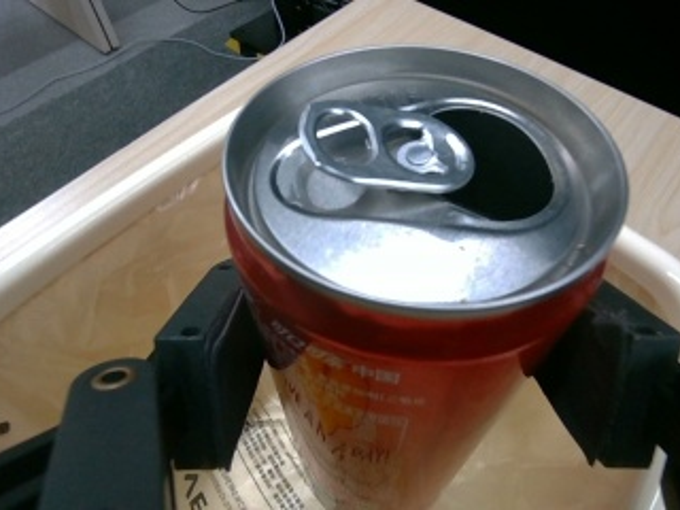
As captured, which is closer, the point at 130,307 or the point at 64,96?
the point at 130,307

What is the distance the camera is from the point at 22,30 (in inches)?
61.76

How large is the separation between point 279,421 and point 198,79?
54.56 inches

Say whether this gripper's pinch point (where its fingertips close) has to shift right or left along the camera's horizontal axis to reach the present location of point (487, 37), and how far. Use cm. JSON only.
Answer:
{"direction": "right", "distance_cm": 12.7}

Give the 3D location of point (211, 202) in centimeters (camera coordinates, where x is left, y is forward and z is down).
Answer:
(4.4, 16.2, -1.8)

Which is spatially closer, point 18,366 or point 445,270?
point 445,270

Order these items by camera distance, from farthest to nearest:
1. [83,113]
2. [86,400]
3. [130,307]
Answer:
[83,113], [130,307], [86,400]

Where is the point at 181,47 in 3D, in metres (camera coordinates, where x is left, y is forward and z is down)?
(0.508, 1.503, -0.668)

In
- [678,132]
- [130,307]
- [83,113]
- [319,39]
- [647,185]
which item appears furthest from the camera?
[83,113]

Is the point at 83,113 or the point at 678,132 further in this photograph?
the point at 83,113

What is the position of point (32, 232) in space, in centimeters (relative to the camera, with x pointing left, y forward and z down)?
(20.6, 31.7, -1.5)

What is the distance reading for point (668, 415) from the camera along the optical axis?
67 millimetres

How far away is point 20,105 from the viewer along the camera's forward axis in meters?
1.36

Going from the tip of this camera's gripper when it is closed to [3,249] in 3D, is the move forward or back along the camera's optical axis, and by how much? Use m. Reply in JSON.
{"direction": "forward", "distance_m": 0.197}

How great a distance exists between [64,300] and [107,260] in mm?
16

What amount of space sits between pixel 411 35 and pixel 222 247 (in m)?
0.35

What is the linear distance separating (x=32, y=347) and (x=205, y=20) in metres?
1.71

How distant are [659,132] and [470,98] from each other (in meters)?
0.37

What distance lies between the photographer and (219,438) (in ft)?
0.25

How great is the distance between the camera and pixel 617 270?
134 millimetres

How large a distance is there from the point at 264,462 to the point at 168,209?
14.4cm

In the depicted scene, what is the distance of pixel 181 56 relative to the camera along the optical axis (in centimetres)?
147.6

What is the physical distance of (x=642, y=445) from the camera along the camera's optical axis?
2.78 inches

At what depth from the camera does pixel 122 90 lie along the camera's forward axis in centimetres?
139.2

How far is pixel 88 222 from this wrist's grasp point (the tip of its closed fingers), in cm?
8.7

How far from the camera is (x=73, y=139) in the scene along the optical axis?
1285 millimetres

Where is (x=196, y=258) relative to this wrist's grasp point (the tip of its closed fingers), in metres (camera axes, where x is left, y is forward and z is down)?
(0.067, 0.061, -0.006)
